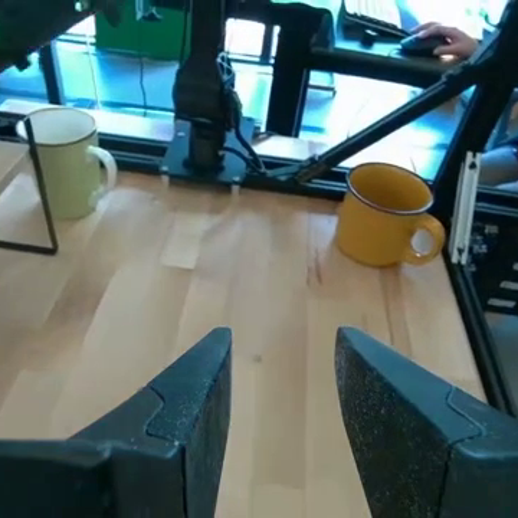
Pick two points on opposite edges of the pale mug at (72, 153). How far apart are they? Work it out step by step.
Real size: about 14.1 cm
Edge pixels: (61, 107), (87, 214)
Size in the image = sqrt((87 - 61)^2 + (214 - 107)^2) = 110 px
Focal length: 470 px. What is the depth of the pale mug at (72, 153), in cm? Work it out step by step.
Depth = focal length * real size / size in the image = 470 * 14.1 / 110 = 60.2 cm
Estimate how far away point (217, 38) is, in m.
0.582
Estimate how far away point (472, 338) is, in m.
0.550
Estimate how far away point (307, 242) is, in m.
0.647
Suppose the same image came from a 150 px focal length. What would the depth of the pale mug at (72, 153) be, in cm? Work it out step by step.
Depth = focal length * real size / size in the image = 150 * 14.1 / 110 = 19.2 cm
